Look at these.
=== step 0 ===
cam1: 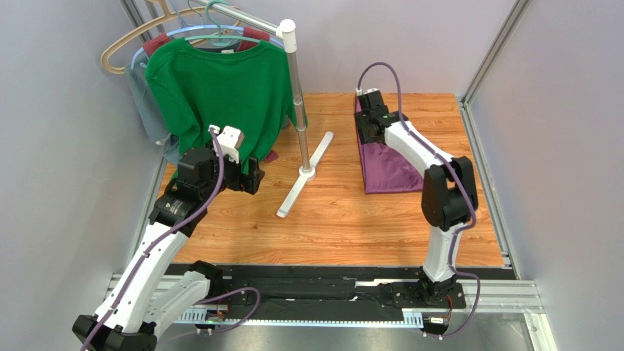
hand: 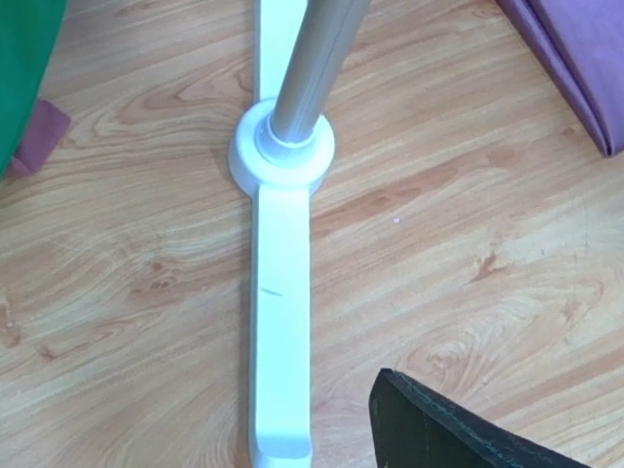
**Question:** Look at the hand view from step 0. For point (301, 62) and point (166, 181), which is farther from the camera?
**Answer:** point (166, 181)

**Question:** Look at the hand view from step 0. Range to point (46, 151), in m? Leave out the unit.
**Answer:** 0.404

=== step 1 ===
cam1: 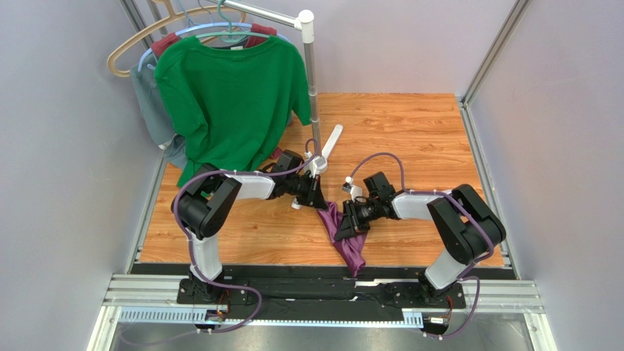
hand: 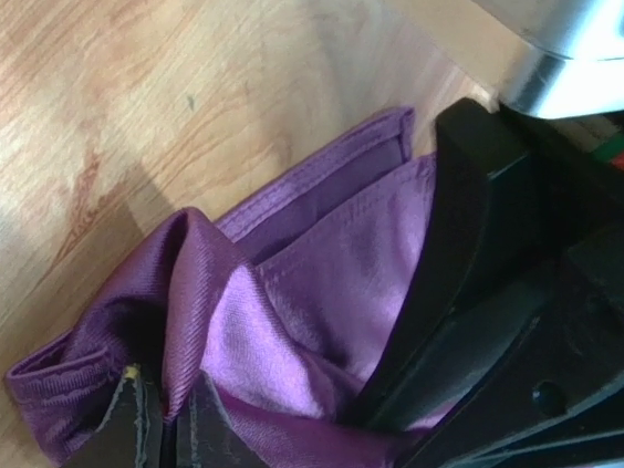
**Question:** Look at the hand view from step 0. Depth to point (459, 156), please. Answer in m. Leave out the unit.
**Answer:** 0.473

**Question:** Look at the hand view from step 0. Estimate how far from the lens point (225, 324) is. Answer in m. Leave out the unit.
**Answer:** 0.399

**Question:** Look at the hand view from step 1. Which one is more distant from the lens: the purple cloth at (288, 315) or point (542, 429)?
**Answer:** purple cloth at (288, 315)

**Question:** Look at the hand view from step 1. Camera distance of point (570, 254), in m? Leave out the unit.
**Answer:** 0.144

